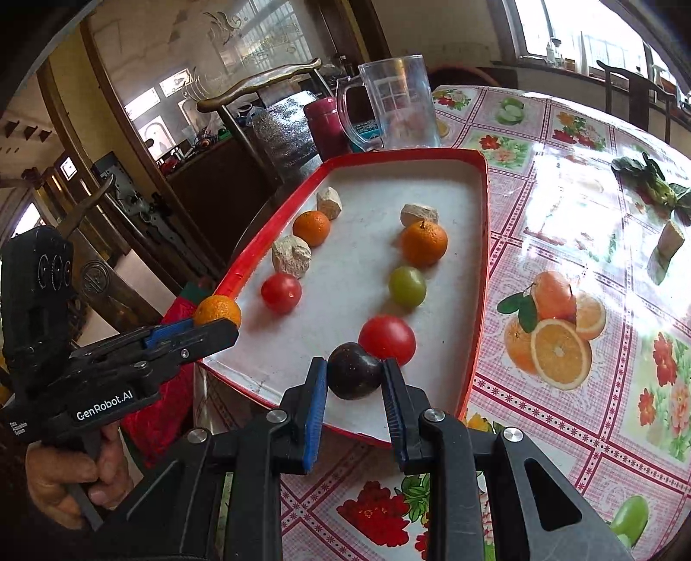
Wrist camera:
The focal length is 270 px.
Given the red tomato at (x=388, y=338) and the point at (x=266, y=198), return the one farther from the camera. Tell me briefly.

the point at (x=266, y=198)

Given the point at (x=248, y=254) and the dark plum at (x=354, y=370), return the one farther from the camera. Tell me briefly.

the point at (x=248, y=254)

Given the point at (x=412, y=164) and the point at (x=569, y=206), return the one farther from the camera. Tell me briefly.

the point at (x=412, y=164)

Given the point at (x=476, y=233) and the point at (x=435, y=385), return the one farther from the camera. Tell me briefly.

the point at (x=476, y=233)

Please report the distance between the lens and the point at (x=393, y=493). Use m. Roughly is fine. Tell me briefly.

The camera is 0.11 m from the point at (x=393, y=493).

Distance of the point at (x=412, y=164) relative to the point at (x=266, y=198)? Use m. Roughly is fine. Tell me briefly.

About 1.00 m apart.

